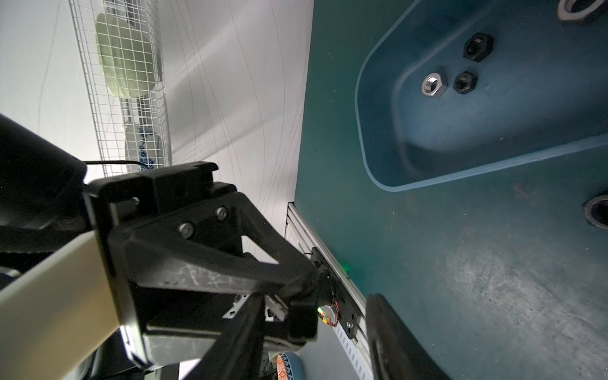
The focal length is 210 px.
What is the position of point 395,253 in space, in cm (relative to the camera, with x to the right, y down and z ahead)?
(12.7, 9.2, 31.4)

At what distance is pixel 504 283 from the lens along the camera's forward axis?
0.664 feet

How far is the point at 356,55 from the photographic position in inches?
15.25

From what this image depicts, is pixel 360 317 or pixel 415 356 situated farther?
pixel 360 317

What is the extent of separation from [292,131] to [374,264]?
0.42 meters

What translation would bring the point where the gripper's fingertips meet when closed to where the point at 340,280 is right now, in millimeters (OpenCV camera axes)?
(64, 131, 345)

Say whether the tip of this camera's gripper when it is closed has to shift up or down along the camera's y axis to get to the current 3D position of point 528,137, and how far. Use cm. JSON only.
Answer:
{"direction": "up", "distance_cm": 8.9}

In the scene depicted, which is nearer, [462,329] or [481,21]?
[481,21]

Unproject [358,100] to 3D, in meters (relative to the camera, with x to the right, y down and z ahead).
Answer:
(0.065, -0.106, 0.283)

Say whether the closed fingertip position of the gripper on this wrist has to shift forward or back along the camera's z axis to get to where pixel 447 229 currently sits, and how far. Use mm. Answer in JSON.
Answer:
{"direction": "forward", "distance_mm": 154}

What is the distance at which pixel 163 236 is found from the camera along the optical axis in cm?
9.8

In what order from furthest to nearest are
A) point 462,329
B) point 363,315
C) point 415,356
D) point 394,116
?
point 363,315, point 394,116, point 462,329, point 415,356

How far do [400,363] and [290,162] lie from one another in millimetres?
616

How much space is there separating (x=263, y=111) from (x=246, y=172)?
16.6 centimetres

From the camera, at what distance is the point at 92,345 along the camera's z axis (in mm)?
111

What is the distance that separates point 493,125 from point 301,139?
44.2cm

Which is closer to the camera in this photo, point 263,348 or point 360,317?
point 263,348

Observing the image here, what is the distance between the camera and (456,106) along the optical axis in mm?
236

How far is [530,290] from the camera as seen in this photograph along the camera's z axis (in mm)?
187

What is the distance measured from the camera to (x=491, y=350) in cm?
21.2

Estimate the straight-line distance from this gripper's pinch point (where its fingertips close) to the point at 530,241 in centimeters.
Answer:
21.3

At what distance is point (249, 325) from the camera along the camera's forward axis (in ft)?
0.24

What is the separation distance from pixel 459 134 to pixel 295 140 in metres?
0.46

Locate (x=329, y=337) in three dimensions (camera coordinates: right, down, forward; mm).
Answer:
(46, 318, 478)

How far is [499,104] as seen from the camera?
203 millimetres

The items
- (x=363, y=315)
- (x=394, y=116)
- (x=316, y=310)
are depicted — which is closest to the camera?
(x=316, y=310)

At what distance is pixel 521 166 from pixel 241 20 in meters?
0.58
